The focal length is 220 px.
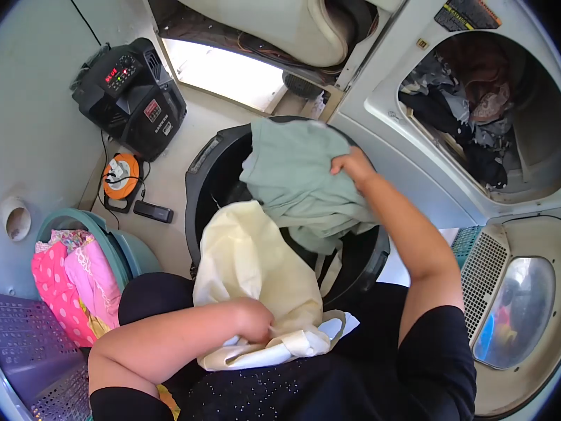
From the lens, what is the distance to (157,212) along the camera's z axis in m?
0.673

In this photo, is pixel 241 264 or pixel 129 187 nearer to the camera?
pixel 241 264

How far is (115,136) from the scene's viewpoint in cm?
48.1

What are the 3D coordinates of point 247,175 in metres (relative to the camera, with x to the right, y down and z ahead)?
(-0.070, -0.075, 0.453)

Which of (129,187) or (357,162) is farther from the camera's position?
(129,187)

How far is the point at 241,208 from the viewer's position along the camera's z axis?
37.4cm

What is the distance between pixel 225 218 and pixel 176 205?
48.8 cm

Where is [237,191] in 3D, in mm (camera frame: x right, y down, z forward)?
(-156, -68, 776)

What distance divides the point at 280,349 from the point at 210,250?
0.196 meters

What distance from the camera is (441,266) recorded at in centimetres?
26.7

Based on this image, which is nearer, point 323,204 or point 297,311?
point 297,311

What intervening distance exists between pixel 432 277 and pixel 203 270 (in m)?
0.381

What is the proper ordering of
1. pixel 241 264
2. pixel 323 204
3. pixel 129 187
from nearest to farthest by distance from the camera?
pixel 241 264
pixel 323 204
pixel 129 187

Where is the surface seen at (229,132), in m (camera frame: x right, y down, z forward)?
(-0.136, -0.211, 0.547)

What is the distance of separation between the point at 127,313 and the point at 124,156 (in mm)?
648

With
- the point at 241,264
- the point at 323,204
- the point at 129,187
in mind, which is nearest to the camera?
the point at 241,264

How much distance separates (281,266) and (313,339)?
238mm

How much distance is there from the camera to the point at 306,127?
0.439 meters

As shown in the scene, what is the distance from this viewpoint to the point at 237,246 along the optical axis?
1.197 ft

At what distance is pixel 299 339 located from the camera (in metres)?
0.269

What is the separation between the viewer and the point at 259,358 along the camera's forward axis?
238 mm

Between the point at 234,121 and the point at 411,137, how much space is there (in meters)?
0.625

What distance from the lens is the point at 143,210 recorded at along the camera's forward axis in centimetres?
67.4
